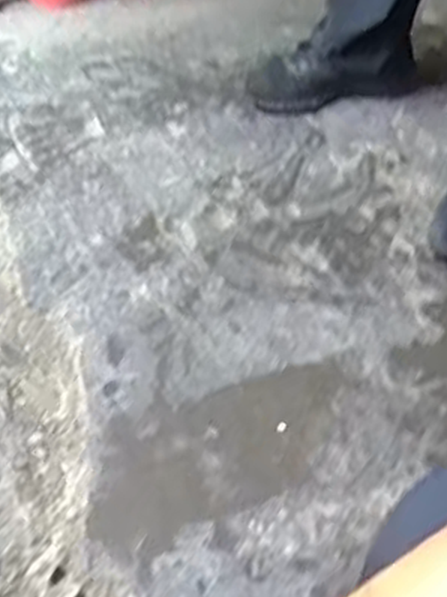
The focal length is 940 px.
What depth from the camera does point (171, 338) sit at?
1099 mm

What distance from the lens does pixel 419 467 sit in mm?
979

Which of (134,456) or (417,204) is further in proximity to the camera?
(417,204)

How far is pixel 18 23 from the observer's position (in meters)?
1.550

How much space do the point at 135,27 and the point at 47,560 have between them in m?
0.923

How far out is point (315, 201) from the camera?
1.264 metres

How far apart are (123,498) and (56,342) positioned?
0.239m

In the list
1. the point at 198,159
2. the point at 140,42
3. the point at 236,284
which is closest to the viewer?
the point at 236,284

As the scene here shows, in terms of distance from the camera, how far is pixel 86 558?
36.56 inches

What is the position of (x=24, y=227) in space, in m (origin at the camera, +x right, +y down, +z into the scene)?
(-0.254, -0.093, 1.230)

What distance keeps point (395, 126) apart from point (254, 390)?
513mm

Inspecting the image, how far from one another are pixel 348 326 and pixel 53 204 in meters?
0.433

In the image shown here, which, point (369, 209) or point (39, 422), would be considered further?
point (369, 209)

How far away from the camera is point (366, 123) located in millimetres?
1335

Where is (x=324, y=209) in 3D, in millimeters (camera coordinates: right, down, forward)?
(136, -120, 1251)

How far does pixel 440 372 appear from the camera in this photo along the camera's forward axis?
3.460 feet

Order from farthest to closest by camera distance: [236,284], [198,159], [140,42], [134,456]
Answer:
[140,42], [198,159], [236,284], [134,456]

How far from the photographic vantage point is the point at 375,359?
1.060 m

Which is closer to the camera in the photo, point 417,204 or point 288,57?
point 417,204

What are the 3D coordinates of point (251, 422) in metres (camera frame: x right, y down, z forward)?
(0.030, 0.132, 1.020)

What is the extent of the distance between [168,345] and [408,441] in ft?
0.958

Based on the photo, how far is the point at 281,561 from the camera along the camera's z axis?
914 mm

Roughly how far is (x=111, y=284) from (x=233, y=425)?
25.4 centimetres
